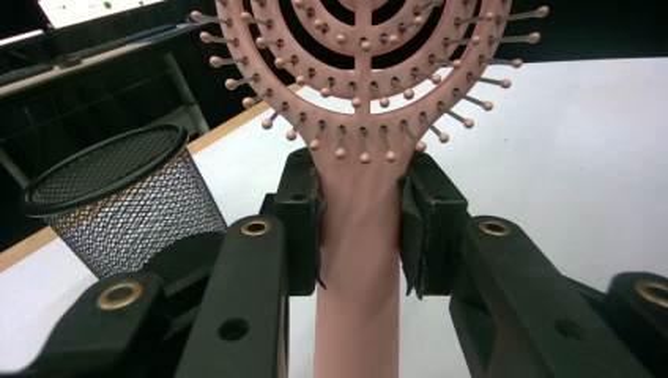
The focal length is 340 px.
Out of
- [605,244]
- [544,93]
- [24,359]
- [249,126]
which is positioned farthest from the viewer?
[249,126]

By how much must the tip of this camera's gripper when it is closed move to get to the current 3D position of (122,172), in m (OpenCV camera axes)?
(-0.139, -0.012, 0.096)

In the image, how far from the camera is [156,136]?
8.57 inches

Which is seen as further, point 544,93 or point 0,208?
point 0,208

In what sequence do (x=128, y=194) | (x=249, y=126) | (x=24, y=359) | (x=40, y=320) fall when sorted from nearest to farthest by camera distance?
(x=128, y=194)
(x=24, y=359)
(x=40, y=320)
(x=249, y=126)

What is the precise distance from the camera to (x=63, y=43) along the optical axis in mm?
1347

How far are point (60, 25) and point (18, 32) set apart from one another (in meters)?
0.132

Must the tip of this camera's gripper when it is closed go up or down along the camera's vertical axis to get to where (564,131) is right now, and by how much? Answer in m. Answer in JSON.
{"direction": "up", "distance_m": 0.051}

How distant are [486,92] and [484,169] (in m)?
0.162

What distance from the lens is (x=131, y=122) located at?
167.2cm

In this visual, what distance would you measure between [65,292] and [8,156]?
1.403 meters

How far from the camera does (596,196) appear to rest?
0.716 ft

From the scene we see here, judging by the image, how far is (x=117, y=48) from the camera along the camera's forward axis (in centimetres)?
129.4

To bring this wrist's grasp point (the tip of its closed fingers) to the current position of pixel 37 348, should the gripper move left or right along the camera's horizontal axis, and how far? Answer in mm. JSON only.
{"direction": "left", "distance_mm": 204}

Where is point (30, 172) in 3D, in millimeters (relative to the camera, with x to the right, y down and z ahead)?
(-1218, -68, 1361)

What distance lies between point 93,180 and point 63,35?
1.593 metres

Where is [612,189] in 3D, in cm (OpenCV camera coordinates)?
(18.0, 0.0, 22.0)

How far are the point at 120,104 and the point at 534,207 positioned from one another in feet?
6.116

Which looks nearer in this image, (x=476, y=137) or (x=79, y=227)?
(x=79, y=227)

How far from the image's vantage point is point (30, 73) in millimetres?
1115

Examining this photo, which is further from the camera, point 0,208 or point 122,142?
point 0,208

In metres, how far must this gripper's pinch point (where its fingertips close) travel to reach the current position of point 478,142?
0.232

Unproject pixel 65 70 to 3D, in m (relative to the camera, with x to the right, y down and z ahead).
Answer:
(-0.863, -0.383, 1.089)

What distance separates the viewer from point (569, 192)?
0.227 m

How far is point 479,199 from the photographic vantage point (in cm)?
24.1

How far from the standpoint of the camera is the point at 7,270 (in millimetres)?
314

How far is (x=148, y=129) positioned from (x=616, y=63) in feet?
1.537
